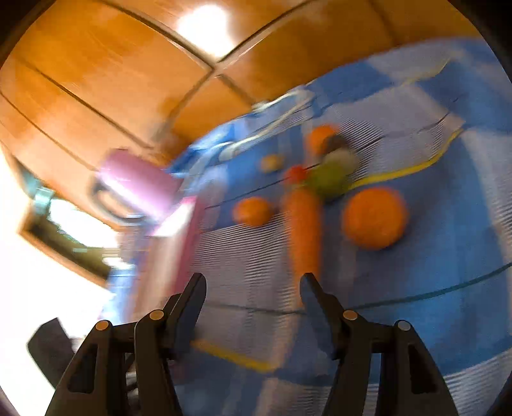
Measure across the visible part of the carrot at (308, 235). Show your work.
True size ≈ 2.6 cm
Opposite edges: (288, 237), (321, 235)
Apparent size = √((321 - 288)² + (237 - 235)²) = 33 px
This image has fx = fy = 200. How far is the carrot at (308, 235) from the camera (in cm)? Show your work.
Distance from the camera = focal length · true size / apparent size = 200 · 2.6 / 33 = 15.8 cm
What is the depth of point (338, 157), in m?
0.155
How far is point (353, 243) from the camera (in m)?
0.134
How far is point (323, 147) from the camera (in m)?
0.172
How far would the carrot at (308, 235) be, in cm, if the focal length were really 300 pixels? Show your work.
Distance from the camera = focal length · true size / apparent size = 300 · 2.6 / 33 = 23.6 cm
